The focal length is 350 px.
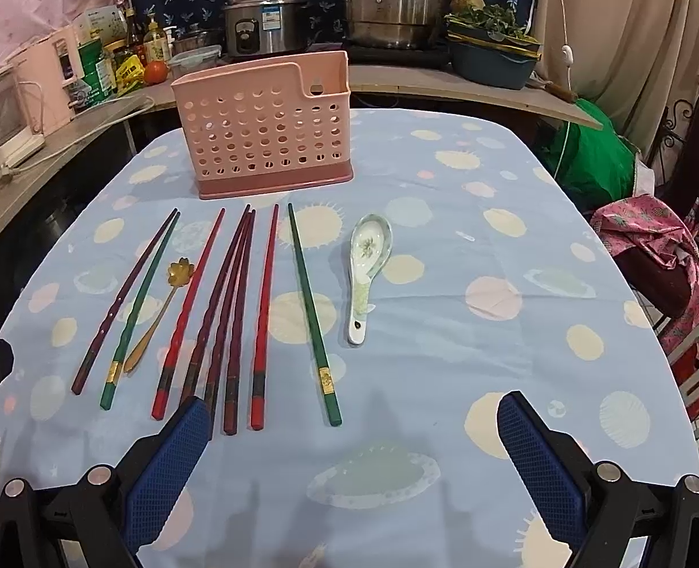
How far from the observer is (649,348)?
22.6 cm

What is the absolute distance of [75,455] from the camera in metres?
0.176

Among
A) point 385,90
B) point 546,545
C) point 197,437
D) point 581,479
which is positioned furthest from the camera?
point 385,90

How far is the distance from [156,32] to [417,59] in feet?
2.788

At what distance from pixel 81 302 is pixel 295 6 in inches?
36.90

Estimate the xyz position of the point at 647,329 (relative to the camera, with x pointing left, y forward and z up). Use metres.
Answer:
(-0.276, 0.241, -0.038)

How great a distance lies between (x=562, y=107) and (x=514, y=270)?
0.664 metres

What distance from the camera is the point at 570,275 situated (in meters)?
0.290

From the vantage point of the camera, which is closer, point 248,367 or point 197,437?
point 197,437

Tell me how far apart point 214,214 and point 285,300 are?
0.529ft

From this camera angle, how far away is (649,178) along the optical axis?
0.770 meters

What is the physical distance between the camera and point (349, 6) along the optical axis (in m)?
0.705

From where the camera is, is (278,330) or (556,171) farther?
(556,171)

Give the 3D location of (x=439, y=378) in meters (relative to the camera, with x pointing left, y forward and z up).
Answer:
(-0.059, 0.223, -0.062)

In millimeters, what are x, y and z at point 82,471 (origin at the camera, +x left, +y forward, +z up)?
(188, 169, -127)

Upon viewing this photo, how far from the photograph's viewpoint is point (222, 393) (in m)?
0.219

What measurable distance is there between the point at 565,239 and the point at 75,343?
0.495 meters

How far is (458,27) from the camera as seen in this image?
63.9 cm

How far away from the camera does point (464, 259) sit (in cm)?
30.2

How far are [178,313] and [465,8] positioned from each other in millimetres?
847

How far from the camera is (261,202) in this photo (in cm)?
37.7

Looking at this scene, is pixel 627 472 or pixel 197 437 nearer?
pixel 197 437

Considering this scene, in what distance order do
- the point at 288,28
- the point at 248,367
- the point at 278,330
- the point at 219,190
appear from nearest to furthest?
the point at 248,367 → the point at 278,330 → the point at 219,190 → the point at 288,28
